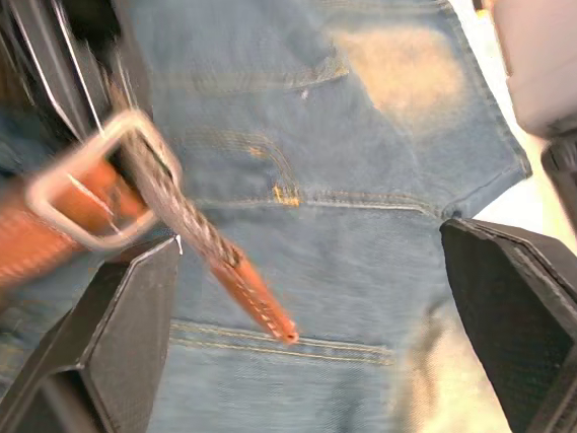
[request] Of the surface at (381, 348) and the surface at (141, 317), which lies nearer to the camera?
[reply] The surface at (141, 317).
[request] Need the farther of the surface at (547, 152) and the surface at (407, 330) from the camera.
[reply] The more distant is the surface at (547, 152).
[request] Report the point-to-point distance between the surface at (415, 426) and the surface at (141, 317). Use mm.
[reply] My estimate is 238 mm.
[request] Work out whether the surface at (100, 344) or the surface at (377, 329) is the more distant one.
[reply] The surface at (377, 329), by depth.
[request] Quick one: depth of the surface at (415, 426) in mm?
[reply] I'd estimate 255 mm.
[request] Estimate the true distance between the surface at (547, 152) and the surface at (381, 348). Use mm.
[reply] Around 367 mm.
